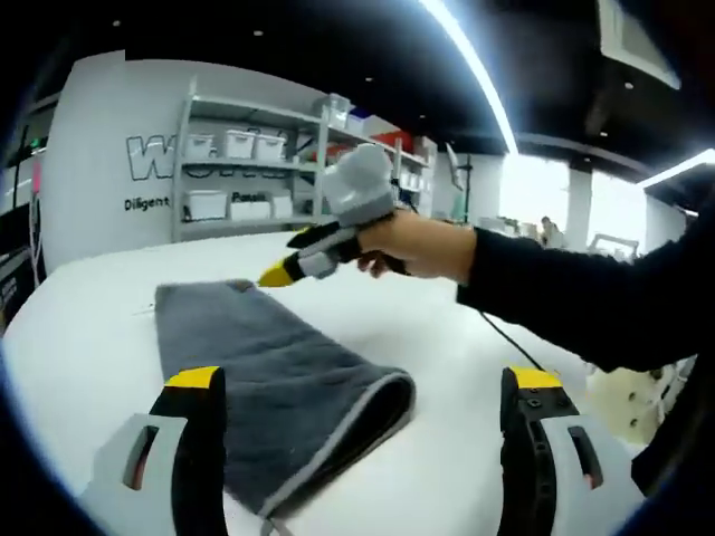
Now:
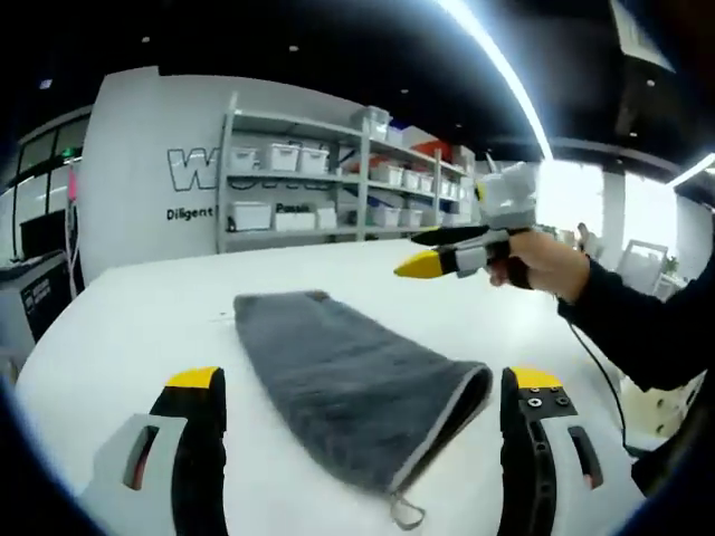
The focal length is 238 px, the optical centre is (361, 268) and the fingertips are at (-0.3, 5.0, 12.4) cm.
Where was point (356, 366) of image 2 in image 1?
[255, 364]
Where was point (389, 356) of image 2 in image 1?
[292, 355]
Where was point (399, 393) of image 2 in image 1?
[291, 399]
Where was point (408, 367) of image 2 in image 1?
[310, 369]
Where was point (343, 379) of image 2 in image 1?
[238, 377]
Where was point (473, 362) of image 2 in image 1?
[388, 368]
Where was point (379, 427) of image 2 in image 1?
[260, 438]
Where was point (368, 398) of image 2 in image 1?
[256, 401]
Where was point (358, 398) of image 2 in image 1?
[247, 400]
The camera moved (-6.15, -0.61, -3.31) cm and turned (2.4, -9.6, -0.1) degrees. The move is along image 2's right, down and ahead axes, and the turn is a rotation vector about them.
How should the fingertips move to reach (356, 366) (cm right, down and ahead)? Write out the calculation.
In image 1: (255, 364)
Lens distortion: too large to triangulate
Estimated depth: about 24.5 cm
Right of the camera: about -0.5 cm
Down from the camera: about 10.8 cm
Offset = (right, down, depth) - fingertips = (-0.5, 10.8, 24.5) - (-0.3, 5.0, 12.4) = (-0.2, 5.8, 12.1) cm
Between the fingers? no
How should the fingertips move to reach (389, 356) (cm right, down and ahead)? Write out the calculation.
In image 1: (292, 355)
Lens distortion: too large to triangulate
Estimated depth: about 26.6 cm
Right of the camera: about 3.2 cm
Down from the camera: about 10.5 cm
Offset = (right, down, depth) - fingertips = (3.2, 10.5, 26.6) - (-0.3, 5.0, 12.4) = (3.5, 5.5, 14.2) cm
Between the fingers? no
